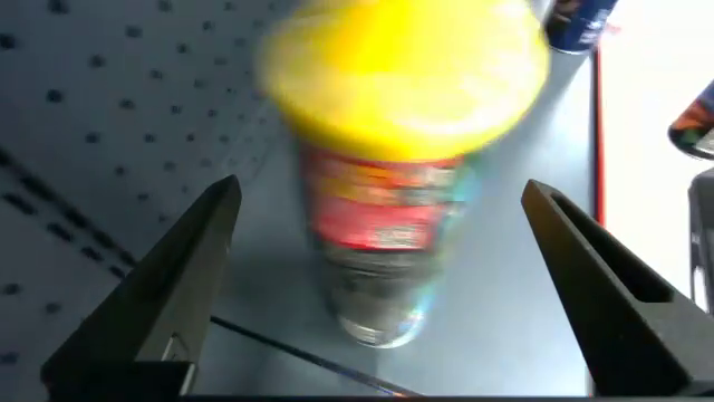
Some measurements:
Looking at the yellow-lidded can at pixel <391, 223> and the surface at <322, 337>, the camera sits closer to the yellow-lidded can at pixel <391, 223>.
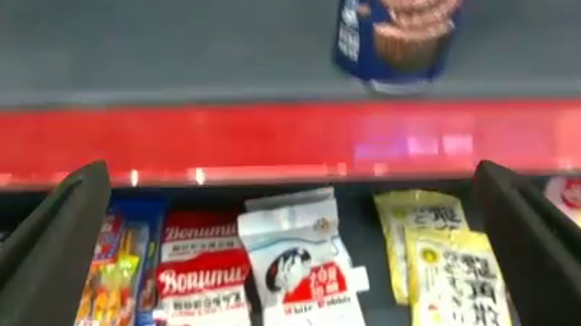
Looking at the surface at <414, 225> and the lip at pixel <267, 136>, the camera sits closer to the lip at pixel <267, 136>.
